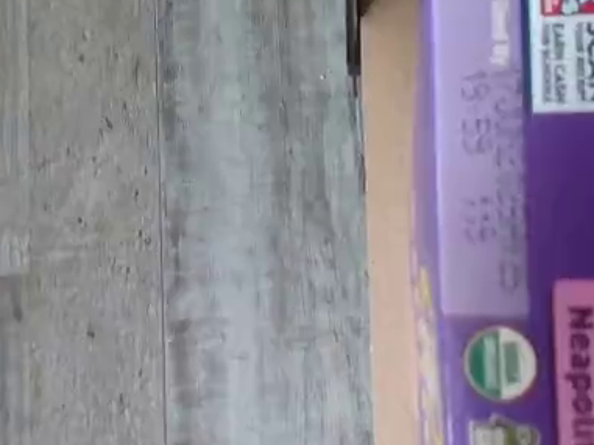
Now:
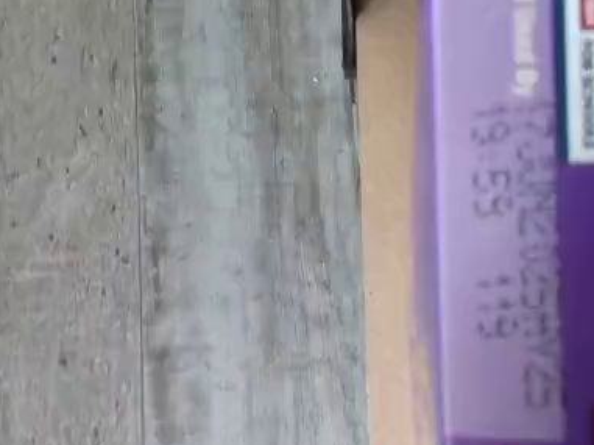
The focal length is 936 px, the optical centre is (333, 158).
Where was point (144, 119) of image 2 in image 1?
[164, 112]
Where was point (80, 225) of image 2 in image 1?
[106, 209]
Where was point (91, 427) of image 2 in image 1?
[116, 393]
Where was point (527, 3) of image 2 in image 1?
out of view
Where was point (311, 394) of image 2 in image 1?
[317, 363]
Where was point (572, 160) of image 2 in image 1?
[535, 111]
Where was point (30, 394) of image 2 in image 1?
[60, 363]
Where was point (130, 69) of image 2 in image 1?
[151, 67]
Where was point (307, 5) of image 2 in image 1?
[314, 8]
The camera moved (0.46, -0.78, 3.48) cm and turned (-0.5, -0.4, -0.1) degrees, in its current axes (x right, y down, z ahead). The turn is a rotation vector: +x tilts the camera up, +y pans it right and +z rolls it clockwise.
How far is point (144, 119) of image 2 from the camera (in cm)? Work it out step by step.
Same point in image 1: (164, 112)
Lens distortion: small
Without the rotation = (164, 112) rotated by (0.5, 0.4, 0.1) degrees = (171, 104)
Disparity in x = 171 − 144 = 27 px
Pixels from centre = 171 − 333 = -162 px
Depth = (focal length × move right − pixels from centre × move ahead) ÷ disparity = (936 × 0.46 − (-162) × 3.48) ÷ 27 = (430.56 − (-563.76)) ÷ 27 = 994.32 ÷ 27 = 36.8 cm
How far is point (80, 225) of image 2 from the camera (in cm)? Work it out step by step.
Same point in image 1: (106, 209)
Lens distortion: small
Without the rotation = (106, 209) rotated by (0.5, 0.4, 0.1) degrees = (113, 200)
Disparity in x = 113 − 80 = 33 px
Pixels from centre = 113 − 333 = -220 px
Depth = (focal length × move right − pixels from centre × move ahead) ÷ disparity = (936 × 0.46 − (-220) × 3.48) ÷ 33 = (430.56 − (-765.6)) ÷ 33 = 1196.16 ÷ 33 = 36.2 cm
